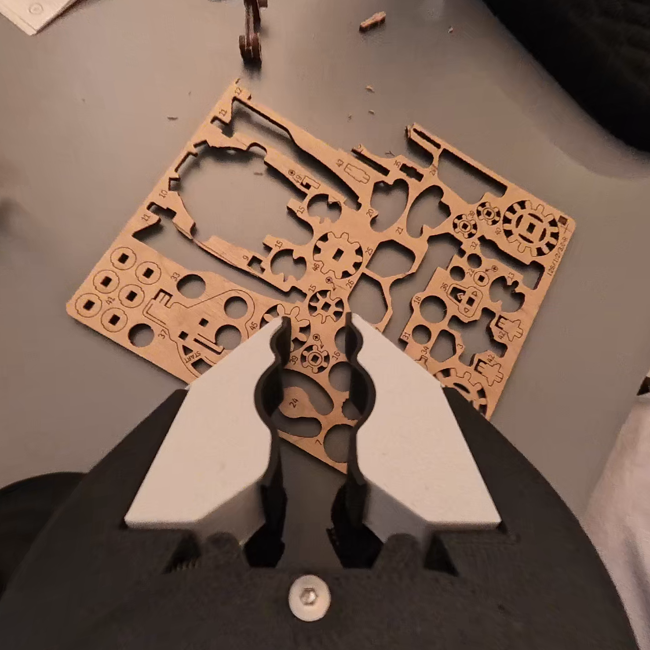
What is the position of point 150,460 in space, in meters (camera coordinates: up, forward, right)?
(-0.029, 0.073, -0.037)

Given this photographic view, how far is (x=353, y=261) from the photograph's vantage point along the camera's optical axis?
0.17m

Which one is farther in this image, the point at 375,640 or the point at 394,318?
the point at 394,318

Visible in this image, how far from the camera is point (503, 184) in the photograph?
188 mm

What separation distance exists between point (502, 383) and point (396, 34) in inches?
7.67

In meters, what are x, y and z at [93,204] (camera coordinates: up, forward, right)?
(0.053, 0.162, -0.104)

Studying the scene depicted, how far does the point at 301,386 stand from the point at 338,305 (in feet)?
0.14

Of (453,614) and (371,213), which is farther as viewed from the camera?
(371,213)

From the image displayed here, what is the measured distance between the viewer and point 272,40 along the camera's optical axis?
19.6cm

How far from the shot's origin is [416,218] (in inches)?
7.11

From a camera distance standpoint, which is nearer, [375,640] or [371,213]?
[375,640]

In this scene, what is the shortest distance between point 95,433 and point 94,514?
92mm

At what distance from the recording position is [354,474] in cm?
7.1

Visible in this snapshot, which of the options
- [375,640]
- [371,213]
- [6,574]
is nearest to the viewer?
[375,640]

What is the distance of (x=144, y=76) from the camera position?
0.18 m

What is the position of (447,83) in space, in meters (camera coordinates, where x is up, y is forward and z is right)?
(0.129, 0.203, 0.066)

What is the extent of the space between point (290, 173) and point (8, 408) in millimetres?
156

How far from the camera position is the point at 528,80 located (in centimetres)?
21.1

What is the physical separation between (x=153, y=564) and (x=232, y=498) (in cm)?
1.6

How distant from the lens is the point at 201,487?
6.7 centimetres

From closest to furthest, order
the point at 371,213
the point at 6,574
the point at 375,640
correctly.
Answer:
the point at 375,640
the point at 6,574
the point at 371,213

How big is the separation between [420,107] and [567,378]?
0.16 metres

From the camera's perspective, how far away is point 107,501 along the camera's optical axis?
6.4 cm
